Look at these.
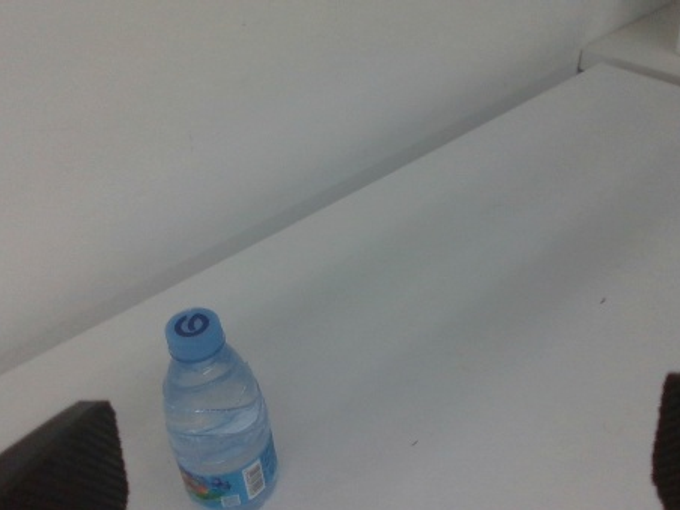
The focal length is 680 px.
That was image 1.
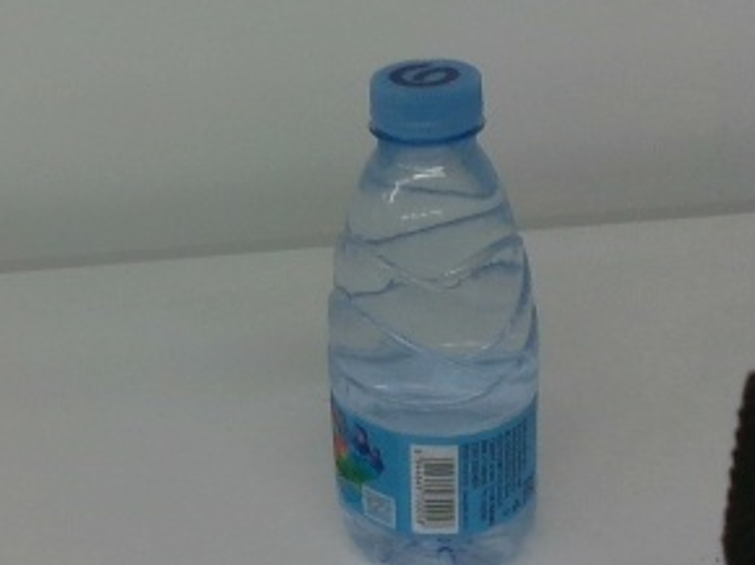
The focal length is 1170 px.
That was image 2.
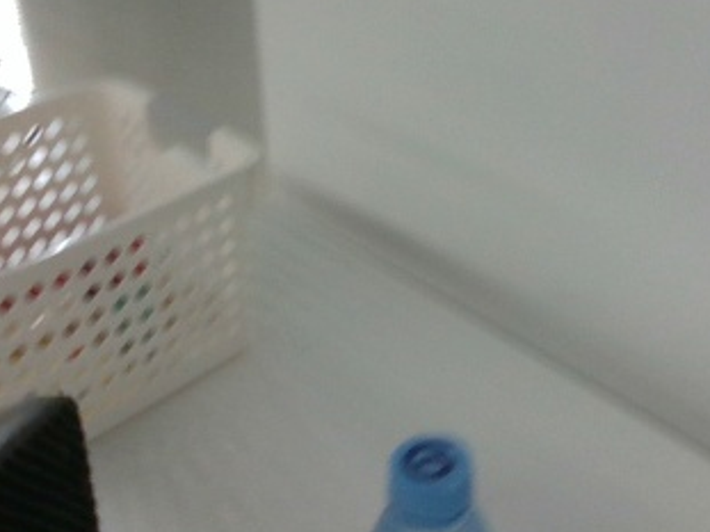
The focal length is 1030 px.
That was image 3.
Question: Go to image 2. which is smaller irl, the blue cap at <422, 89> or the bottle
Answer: the blue cap

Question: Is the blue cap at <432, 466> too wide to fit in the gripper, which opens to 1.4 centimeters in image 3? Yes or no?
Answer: yes

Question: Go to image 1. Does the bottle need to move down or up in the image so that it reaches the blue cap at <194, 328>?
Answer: up

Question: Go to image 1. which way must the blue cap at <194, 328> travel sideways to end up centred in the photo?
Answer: right

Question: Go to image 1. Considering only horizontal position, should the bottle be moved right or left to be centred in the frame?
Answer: right

